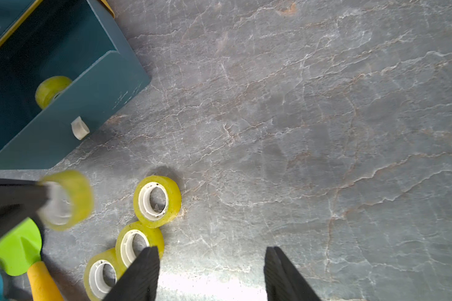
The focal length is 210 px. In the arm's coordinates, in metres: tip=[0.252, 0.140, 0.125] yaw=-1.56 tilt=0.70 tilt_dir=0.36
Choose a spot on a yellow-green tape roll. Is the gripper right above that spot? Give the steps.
Yellow-green tape roll: at (97, 288)
Going straight down, the gripper lands at: (242, 221)
Gap right in the picture ≈ -0.155 m
Gap up in the picture ≈ -0.069 m
Picture right, in the arm's axes = (cos(yaw), sin(yaw)) = (cos(-1.56), sin(-1.56)) = (0.011, -1.000)
Picture up, in the arm's axes = (-sin(yaw), cos(yaw)) = (1.000, 0.011)
Move = gap right · picture right + gap up · picture up = -0.155 · (0.011, -1.000) + (-0.069) · (1.000, 0.011) = (-0.071, 0.154) m
Target = tip + move = (0.252, 0.140) + (-0.071, 0.154) = (0.181, 0.294) m
Distance to move = √((-0.071)² + 0.154²) = 0.170 m
Lined up (within 0.02 m)? 0.170 ≥ 0.02, so no
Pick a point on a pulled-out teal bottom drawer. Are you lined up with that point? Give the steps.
Pulled-out teal bottom drawer: at (68, 40)
Going straight down, the gripper lands at: (242, 221)
Gap right in the picture ≈ -0.246 m
Gap up in the picture ≈ 0.224 m
Picture right, in the arm's axes = (cos(yaw), sin(yaw)) = (cos(-1.56), sin(-1.56)) = (0.011, -1.000)
Picture up, in the arm's axes = (-sin(yaw), cos(yaw)) = (1.000, 0.011)
Move = gap right · picture right + gap up · picture up = -0.246 · (0.011, -1.000) + 0.224 · (1.000, 0.011) = (0.221, 0.248) m
Target = tip + move = (0.252, 0.140) + (0.221, 0.248) = (0.473, 0.388) m
Distance to move = √(0.221² + 0.248²) = 0.332 m
Lined up (within 0.02 m)? 0.332 ≥ 0.02, so no
